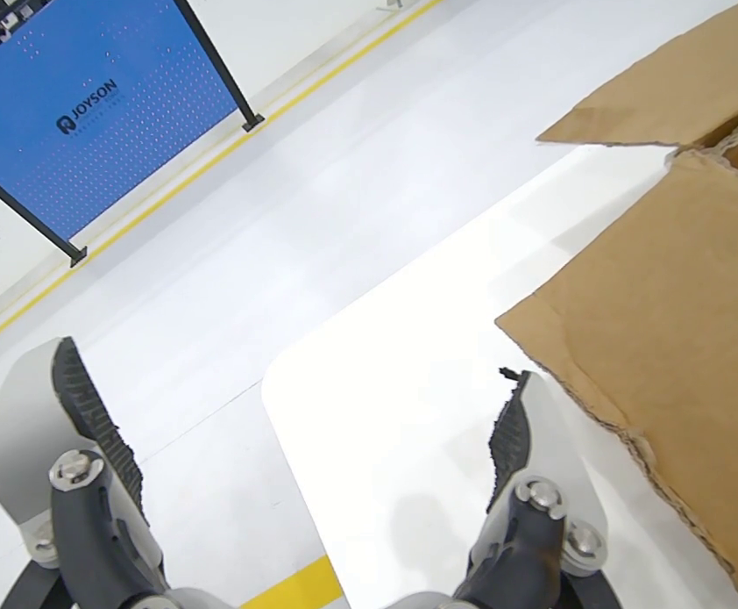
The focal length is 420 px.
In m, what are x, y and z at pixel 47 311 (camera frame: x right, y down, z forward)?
(-1.889, 0.018, 2.213)

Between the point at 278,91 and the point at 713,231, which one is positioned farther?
the point at 278,91

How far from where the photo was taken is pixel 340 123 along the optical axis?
221.6 cm

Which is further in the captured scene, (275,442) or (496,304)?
(275,442)

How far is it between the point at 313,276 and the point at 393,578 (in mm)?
1371

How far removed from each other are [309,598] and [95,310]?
5.966ft

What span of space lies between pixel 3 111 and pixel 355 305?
2.62 m

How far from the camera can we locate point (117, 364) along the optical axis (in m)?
1.69

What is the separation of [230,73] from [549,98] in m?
1.71

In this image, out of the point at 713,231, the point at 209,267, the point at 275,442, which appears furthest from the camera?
the point at 209,267

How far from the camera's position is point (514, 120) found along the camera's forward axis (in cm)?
173.3

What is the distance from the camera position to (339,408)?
14.97 inches

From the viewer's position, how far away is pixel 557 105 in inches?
66.91

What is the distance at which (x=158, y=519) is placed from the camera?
1.19 meters

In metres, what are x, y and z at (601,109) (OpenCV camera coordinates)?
(0.150, -0.126, 0.305)

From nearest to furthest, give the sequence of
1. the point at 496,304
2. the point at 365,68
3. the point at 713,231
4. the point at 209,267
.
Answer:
the point at 713,231, the point at 496,304, the point at 209,267, the point at 365,68

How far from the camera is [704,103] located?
25.1cm

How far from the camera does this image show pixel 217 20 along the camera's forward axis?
2.28 m

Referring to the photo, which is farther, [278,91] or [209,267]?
[278,91]

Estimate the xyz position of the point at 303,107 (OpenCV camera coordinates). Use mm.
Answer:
(-376, -1127, 2498)

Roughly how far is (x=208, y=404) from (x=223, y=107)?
74.97 inches

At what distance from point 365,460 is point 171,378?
4.668 ft

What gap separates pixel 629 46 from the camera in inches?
69.04
